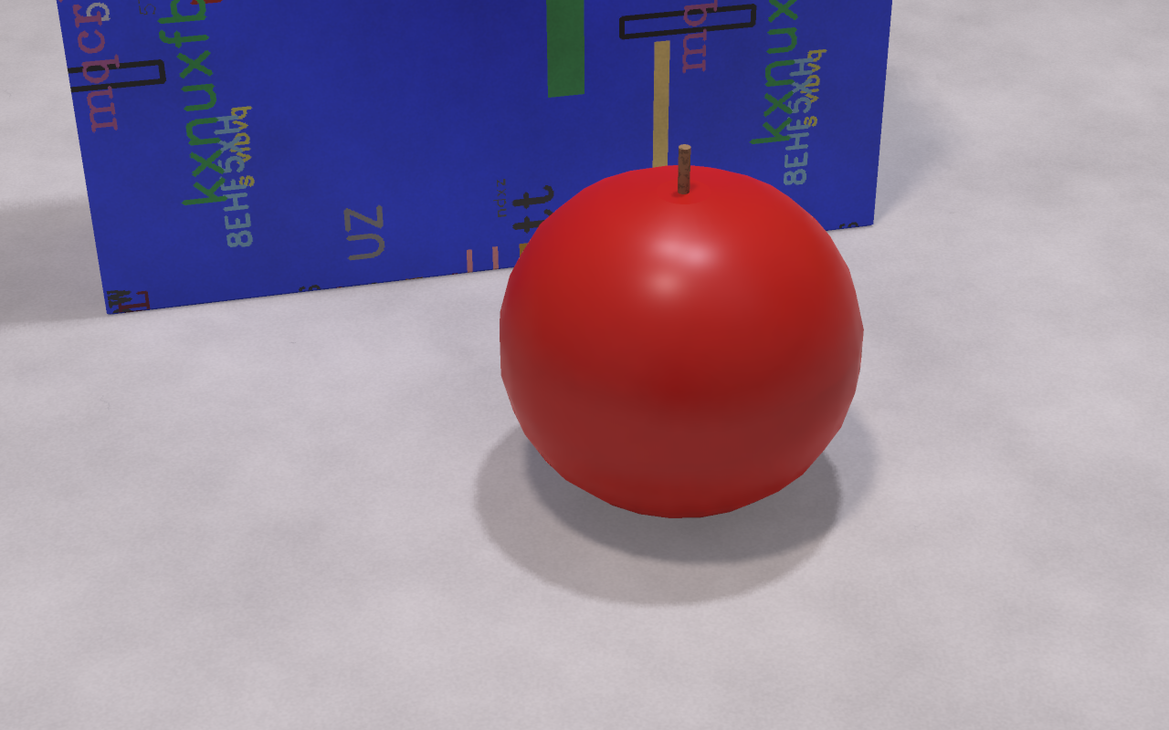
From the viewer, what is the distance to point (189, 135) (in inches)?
18.87

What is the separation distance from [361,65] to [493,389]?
87 mm

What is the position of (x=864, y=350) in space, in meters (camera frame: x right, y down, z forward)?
(0.070, -0.004, 0.485)

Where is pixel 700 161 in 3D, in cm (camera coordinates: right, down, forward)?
(3.1, -5.4, 51.5)

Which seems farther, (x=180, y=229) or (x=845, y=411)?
(x=180, y=229)

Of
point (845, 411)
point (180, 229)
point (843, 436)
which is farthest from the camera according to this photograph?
point (180, 229)

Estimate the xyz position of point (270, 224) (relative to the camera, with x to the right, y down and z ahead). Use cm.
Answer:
(-8.0, -3.6, 49.7)

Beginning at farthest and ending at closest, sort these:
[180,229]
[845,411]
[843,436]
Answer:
1. [180,229]
2. [843,436]
3. [845,411]

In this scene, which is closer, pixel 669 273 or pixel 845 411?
pixel 669 273

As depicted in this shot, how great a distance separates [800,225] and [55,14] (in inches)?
14.25

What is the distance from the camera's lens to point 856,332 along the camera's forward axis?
40.7 cm

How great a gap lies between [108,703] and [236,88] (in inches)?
6.50

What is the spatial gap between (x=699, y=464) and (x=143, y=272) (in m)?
0.176

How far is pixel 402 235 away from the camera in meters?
0.507

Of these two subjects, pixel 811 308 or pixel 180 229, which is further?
pixel 180 229

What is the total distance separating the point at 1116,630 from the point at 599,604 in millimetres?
105

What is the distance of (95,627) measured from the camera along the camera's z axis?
398 mm

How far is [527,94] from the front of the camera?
1.621 ft

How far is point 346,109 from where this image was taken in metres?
0.485

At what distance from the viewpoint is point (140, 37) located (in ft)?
1.520

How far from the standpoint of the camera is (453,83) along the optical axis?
0.488 meters

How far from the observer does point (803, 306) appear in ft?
1.283

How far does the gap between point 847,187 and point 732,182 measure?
5.07 inches
